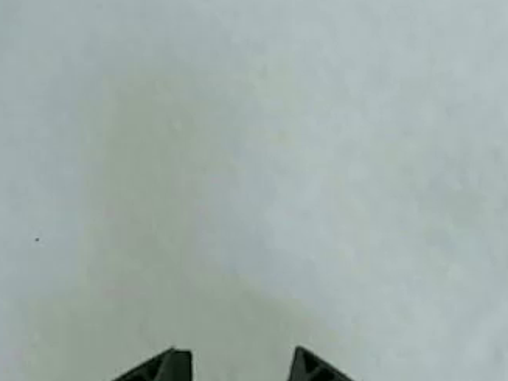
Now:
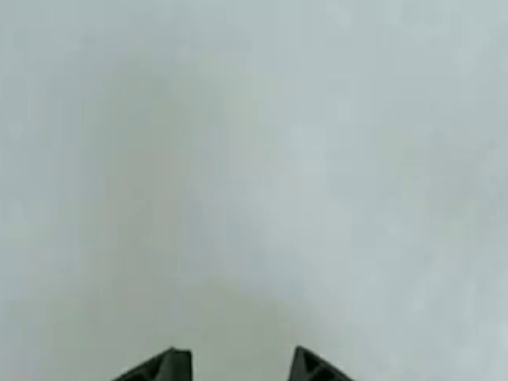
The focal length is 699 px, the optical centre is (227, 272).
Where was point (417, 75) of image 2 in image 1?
[472, 111]
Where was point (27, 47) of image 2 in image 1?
[82, 53]
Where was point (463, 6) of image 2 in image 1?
out of view
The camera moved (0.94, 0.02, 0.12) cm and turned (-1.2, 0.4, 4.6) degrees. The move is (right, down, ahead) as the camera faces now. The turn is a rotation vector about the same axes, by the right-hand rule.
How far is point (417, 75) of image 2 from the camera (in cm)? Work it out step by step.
Same point in image 1: (472, 111)
Lens distortion: small
Corrected for the turn = (472, 111) rotated by (1.2, -0.4, -4.6) degrees = (454, 77)
Parallax in x = 454 - 417 = 37 px
Pixels from centre = 454 - 227 = 227 px
Depth = (focal length · move right - pixels from centre · move ahead) / parallax = (699 · 0.94 - 227 · 0.12) / 37 = (657.06 - 27.24) / 37 = 629.82 / 37 = 17.0 cm
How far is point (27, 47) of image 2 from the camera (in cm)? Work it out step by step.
Same point in image 1: (82, 53)
Lens distortion: small
Corrected for the turn = (82, 53) rotated by (1.2, -0.4, -4.6) degrees = (58, 49)
Parallax in x = 58 - 27 = 31 px
Pixels from centre = 58 - 227 = -169 px
Depth = (focal length · move right - pixels from centre · move ahead) / parallax = (699 · 0.94 - (-169) · 0.12) / 31 = (657.06 - (-20.28)) / 31 = 677.34 / 31 = 21.8 cm
